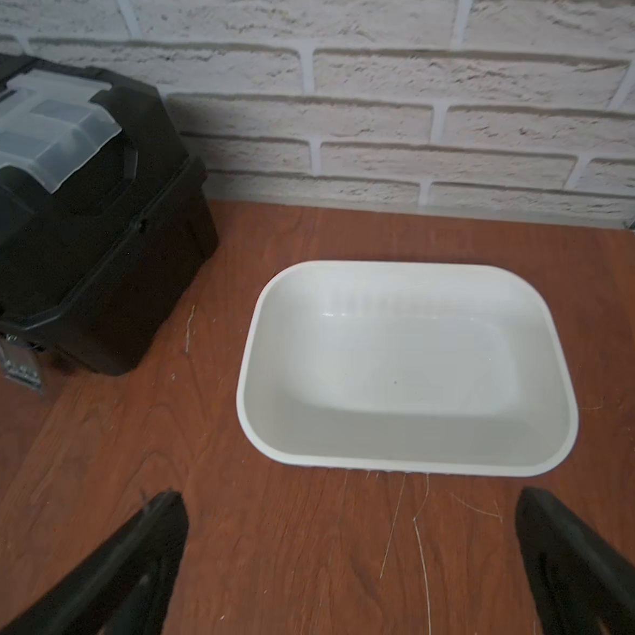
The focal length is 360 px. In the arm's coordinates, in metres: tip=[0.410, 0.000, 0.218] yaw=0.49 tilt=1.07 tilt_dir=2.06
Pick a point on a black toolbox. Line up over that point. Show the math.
Black toolbox: at (32, 212)
Spot straight below the gripper: (356, 553)
Gap right in the picture ≈ -0.205 m
Gap up in the picture ≈ 0.162 m
Picture right, in the arm's axes = (cos(yaw), sin(yaw)) = (cos(0.49), sin(0.49)) = (0.882, 0.471)
Picture up, in the arm's axes = (-sin(yaw), cos(yaw)) = (-0.471, 0.882)
Move = gap right · picture right + gap up · picture up = -0.205 · (0.882, 0.471) + 0.162 · (-0.471, 0.882) = (-0.257, 0.046) m
Target = tip + move = (0.410, 0.000) + (-0.257, 0.046) = (0.153, 0.046) m
Length of the move = √((-0.257)² + 0.046²) = 0.261 m
Lined up before the move (within 0.02 m)? 0.261 ≥ 0.02, so no
